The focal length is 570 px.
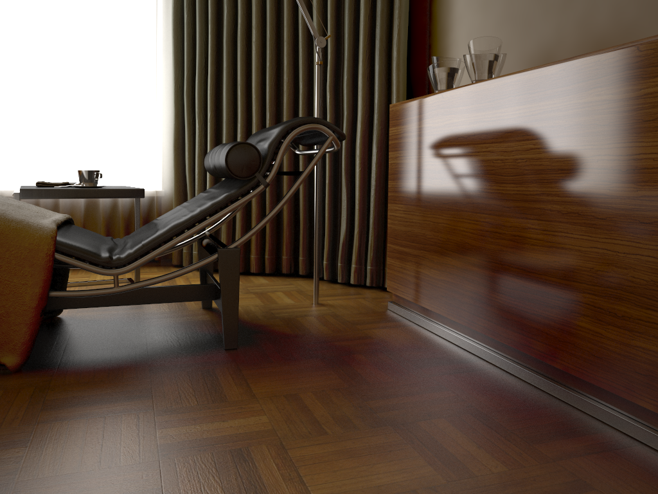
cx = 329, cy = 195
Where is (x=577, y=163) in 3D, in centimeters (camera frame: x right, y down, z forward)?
(63, -8, 143)

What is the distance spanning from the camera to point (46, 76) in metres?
3.35

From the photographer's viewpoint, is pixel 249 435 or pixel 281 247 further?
pixel 281 247

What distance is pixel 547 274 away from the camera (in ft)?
5.04

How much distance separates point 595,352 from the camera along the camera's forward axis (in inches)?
54.3

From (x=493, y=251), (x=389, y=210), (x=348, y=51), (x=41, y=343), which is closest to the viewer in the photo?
(x=493, y=251)

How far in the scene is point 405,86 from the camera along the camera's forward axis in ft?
9.60

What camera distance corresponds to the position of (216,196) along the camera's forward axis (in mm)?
2024

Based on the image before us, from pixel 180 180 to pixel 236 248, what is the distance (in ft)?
5.79

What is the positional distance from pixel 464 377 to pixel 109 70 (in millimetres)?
2830

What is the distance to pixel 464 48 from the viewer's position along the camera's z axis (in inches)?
106

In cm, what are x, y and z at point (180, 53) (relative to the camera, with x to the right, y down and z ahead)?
(-91, -87, 349)

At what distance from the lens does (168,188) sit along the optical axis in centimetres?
361

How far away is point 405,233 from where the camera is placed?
232cm

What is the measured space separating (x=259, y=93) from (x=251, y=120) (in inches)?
6.8

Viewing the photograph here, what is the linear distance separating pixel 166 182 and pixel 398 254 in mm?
1830

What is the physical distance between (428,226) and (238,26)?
182 centimetres

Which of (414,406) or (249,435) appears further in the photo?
(414,406)

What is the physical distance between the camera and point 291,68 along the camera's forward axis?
319 centimetres

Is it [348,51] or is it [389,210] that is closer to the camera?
[389,210]

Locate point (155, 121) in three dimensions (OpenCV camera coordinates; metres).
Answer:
(-1.10, -0.47, 3.59)

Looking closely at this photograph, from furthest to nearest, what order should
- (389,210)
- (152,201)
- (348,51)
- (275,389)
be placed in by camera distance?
(152,201)
(348,51)
(389,210)
(275,389)

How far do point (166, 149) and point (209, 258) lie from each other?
6.17ft
